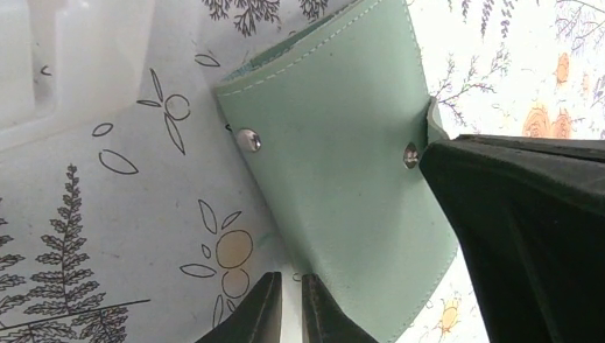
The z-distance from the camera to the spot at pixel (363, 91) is 14.9 cm.
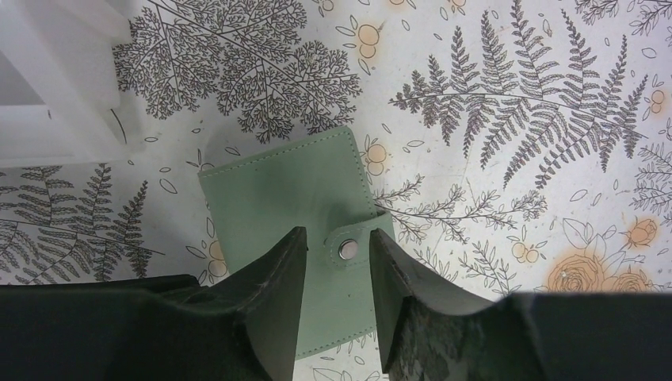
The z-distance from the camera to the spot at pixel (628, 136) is 20.5 cm.
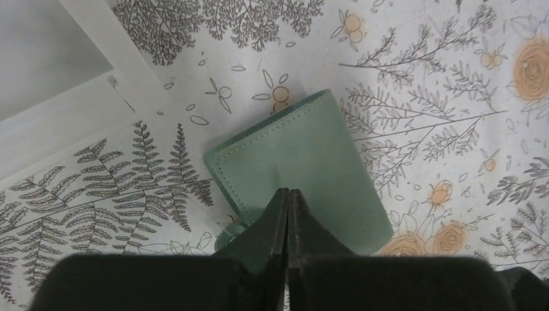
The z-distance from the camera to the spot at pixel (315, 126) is 16.8 cm.
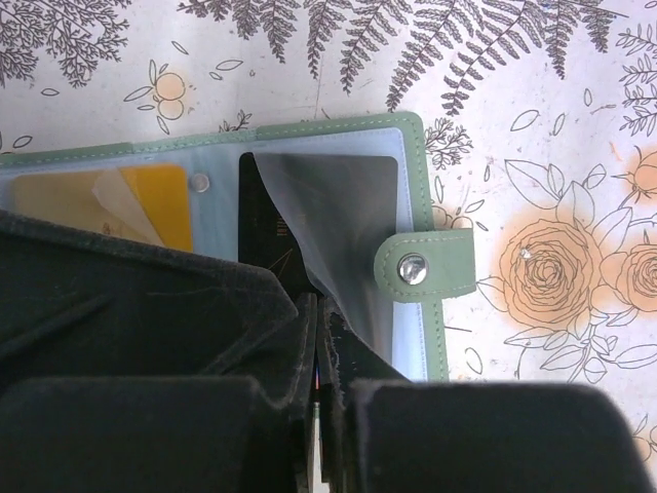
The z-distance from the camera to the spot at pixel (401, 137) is 15.1 cm.
